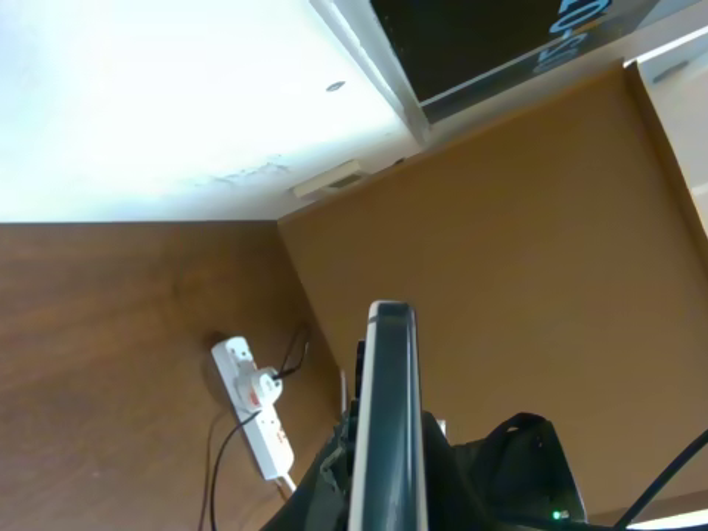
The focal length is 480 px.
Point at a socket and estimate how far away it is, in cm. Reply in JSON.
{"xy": [255, 421], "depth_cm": 66.3}
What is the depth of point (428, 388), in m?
1.038
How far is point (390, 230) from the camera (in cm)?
102.6
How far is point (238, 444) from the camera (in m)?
0.644
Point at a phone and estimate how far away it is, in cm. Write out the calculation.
Position in the image: (388, 406)
Endpoints: (357, 415), (421, 415)
Span in pixels = 421 − 357 = 64 px
True span ≈ 1.0 cm
Distance from the camera = focal length × true span ÷ span in pixels = 480 × 1.0 ÷ 64 = 7.5 cm
